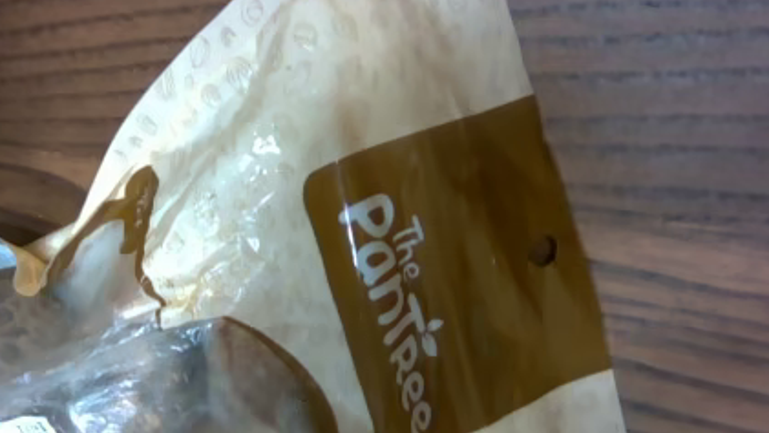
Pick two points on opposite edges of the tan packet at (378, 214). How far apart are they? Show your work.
True span: about 12.7 cm
Endpoints: (165, 73), (610, 367)
Span in pixels = sqrt((610 - 165)^2 + (367 - 73)^2) = 533 px
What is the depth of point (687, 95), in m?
0.125
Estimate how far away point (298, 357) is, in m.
0.132
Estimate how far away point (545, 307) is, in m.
0.137
